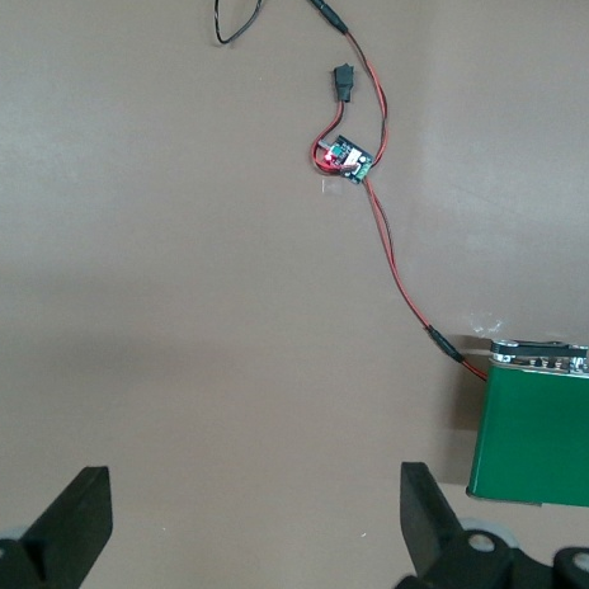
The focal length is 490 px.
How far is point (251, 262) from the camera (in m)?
0.57
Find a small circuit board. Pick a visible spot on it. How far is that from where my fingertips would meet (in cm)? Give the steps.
Where the fingertips would meet: at (258, 475), depth ~ 16.4 cm
Small circuit board: at (354, 163), depth ~ 54.9 cm
Ahead = object depth - fingertip depth = 54.9 - 16.4 = 38.5 cm
Right of the fingertips ~ 8.3 cm
Down from the fingertips ~ -20.4 cm
Total distance = sqrt(ahead**2 + right**2 + down**2) = sqrt(38.5**2 + 8.3**2 + (-20.4)**2) = 44.4 cm
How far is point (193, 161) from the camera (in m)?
0.56
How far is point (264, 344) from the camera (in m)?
0.59
